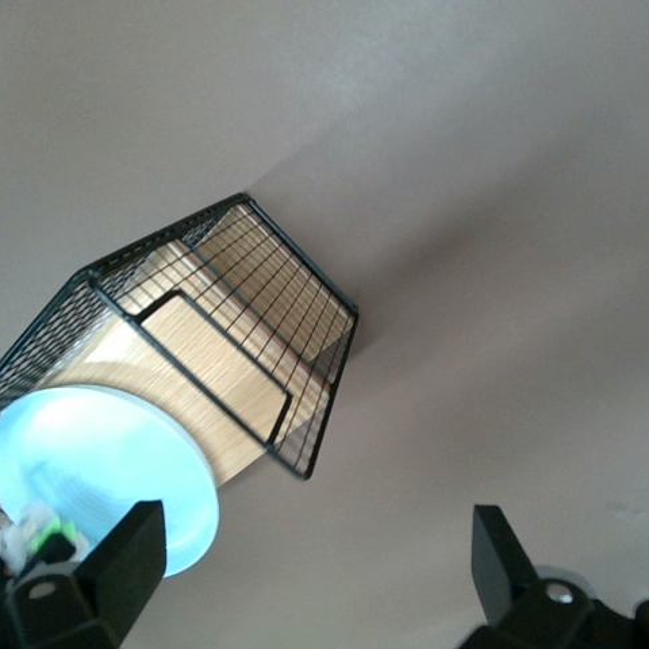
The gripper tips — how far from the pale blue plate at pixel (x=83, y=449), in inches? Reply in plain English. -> Distance from the claw tips to the pale blue plate is estimated at 12.3 in.
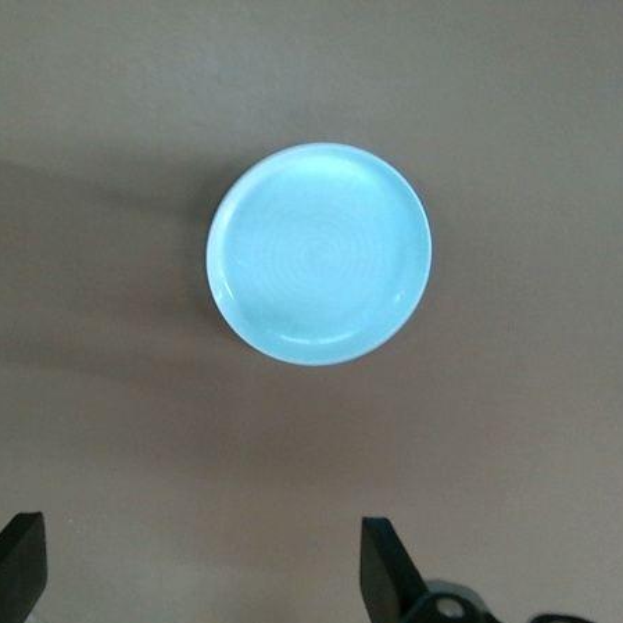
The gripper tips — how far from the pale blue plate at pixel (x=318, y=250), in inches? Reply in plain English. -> Distance from the claw tips to the pale blue plate is estimated at 12.9 in.
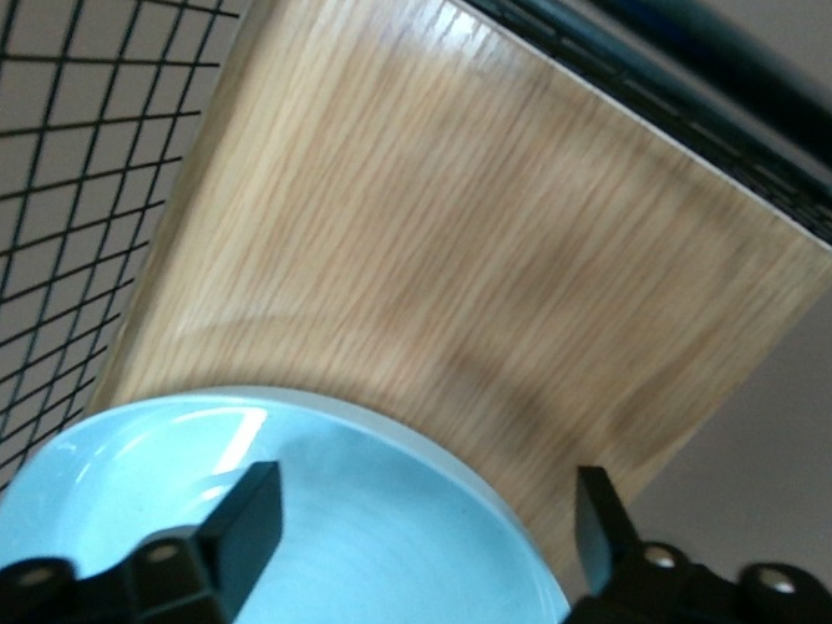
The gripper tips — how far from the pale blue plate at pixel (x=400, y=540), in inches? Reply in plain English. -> Distance from the claw tips to the pale blue plate is estimated at 0.9 in.
